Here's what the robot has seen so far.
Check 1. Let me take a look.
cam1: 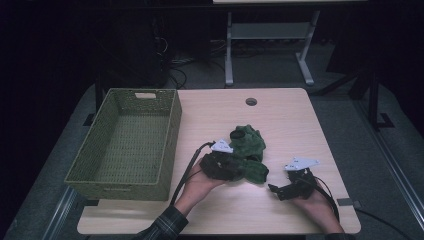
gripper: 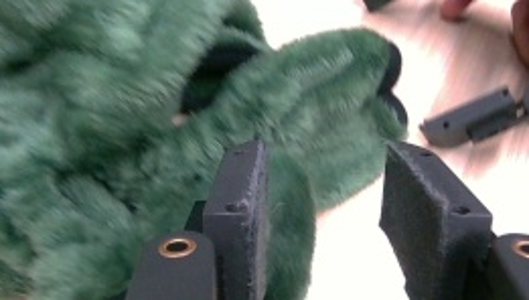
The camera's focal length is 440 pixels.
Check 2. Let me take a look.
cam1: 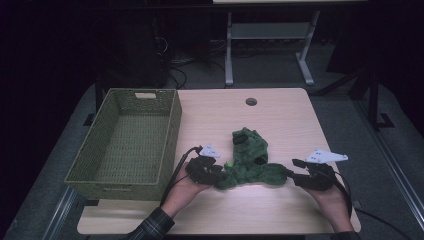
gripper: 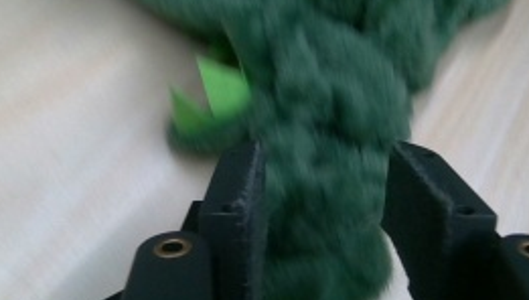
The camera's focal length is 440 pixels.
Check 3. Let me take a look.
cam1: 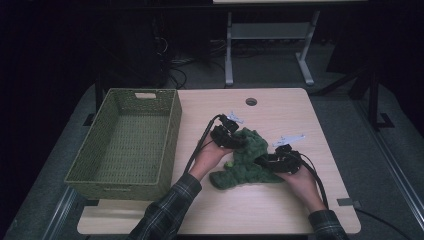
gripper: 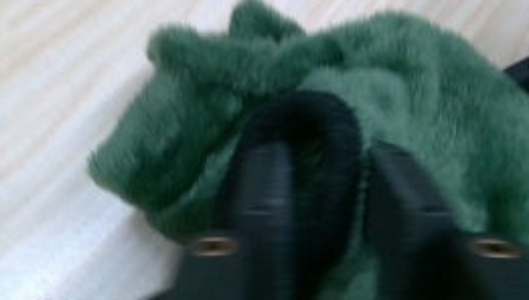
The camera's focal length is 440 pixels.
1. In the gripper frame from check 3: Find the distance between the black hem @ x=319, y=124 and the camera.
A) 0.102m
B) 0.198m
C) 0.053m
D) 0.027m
A
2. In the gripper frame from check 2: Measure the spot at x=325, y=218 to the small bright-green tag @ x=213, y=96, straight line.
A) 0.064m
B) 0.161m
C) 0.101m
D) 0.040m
A
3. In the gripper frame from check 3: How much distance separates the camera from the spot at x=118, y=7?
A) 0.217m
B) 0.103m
A
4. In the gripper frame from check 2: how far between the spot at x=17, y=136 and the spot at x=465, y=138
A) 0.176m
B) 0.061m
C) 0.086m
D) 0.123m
A
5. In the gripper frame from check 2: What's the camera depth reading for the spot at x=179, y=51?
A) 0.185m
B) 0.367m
A
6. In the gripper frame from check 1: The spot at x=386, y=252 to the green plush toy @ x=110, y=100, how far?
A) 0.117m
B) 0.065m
A
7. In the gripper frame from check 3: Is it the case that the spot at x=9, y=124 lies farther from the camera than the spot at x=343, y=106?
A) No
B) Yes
B
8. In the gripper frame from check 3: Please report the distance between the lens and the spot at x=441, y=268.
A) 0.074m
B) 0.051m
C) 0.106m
A
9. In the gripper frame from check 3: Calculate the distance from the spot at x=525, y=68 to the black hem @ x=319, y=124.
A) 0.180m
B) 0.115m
B
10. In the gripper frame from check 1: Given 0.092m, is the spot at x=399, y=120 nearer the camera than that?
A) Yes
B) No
B
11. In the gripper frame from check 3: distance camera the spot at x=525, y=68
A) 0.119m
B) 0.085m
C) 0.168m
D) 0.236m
C
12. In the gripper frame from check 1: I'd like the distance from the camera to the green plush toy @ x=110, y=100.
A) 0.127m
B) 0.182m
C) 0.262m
A
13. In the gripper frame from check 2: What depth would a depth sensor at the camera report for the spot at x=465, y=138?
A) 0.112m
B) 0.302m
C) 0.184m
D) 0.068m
C
